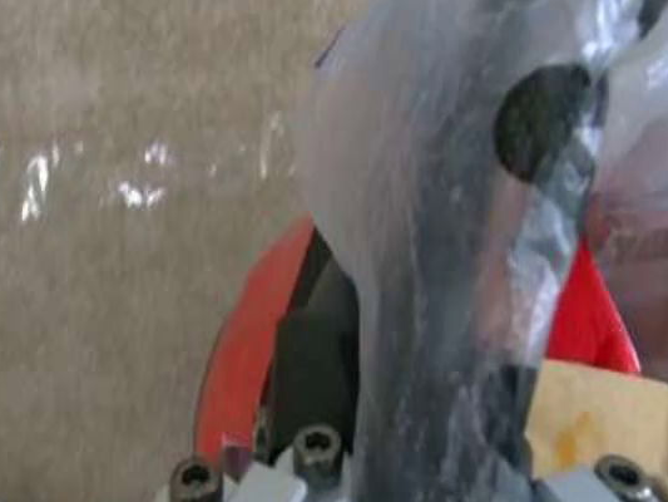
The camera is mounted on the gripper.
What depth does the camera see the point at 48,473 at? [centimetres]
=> Roughly 41.1 cm
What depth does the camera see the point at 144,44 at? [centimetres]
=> Roughly 50.4 cm
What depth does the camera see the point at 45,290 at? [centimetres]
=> Roughly 43.8 cm
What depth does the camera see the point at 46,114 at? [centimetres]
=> Roughly 46.6 cm
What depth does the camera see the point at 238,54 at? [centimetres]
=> Roughly 53.0 cm
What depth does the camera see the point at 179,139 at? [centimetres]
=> Roughly 49.6 cm
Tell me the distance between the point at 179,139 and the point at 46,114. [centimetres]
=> Roughly 10.1 cm
